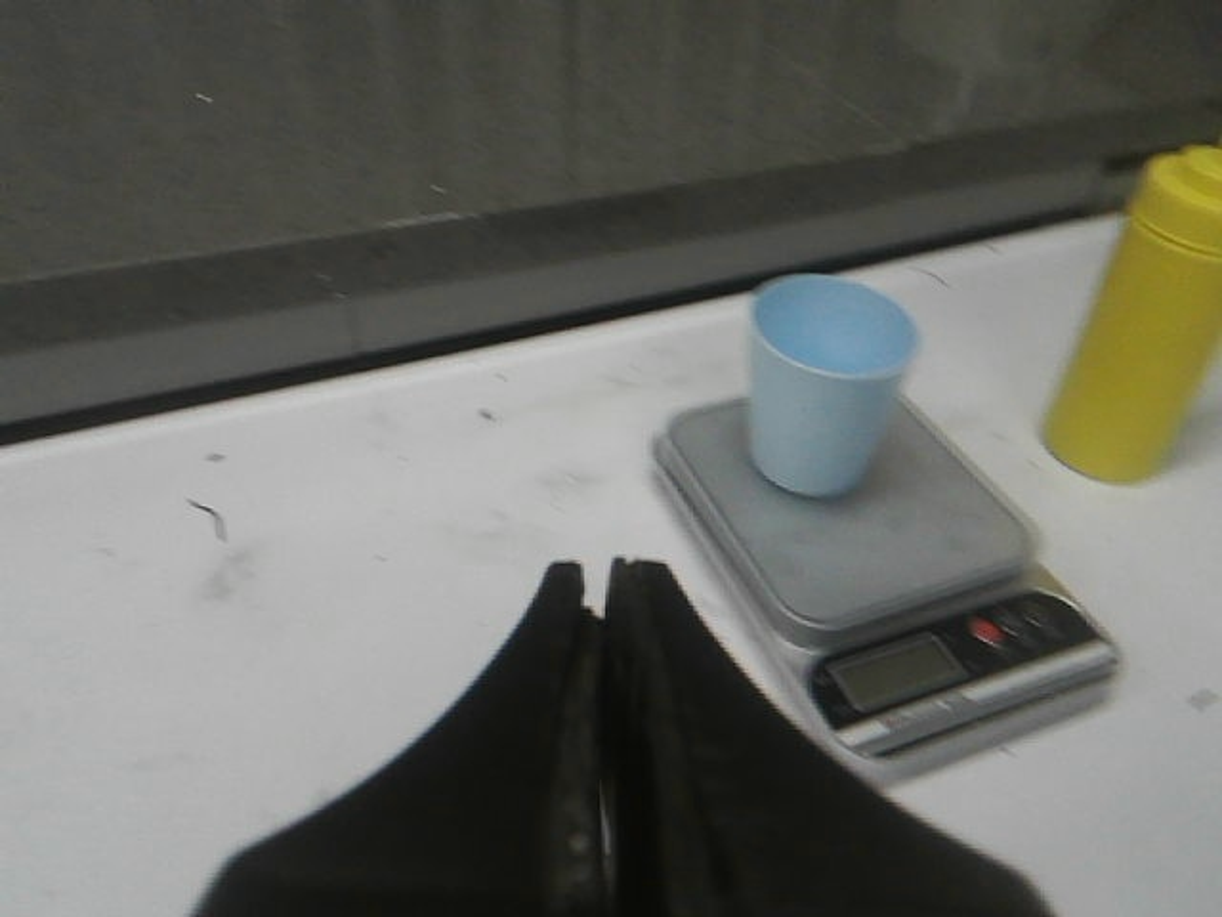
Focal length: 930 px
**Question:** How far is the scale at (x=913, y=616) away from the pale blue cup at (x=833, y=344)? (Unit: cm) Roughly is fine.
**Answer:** 13 centimetres

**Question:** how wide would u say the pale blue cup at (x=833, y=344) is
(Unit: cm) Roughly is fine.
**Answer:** 6 centimetres

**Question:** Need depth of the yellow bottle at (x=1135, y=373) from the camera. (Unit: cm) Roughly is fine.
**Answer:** 48 centimetres

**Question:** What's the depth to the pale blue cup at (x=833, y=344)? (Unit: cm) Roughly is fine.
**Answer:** 45 centimetres

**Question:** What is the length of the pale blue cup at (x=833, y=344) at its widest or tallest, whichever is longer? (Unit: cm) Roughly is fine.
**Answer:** 10 centimetres

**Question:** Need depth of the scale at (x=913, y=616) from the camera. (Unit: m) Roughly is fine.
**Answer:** 0.42 metres

